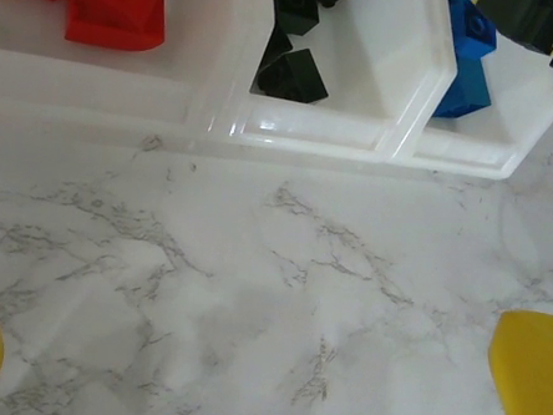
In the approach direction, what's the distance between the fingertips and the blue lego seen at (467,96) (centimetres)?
27.4 cm
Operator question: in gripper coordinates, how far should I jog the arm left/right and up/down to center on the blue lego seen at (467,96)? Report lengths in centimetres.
Right by 16.0 cm; down by 4.8 cm
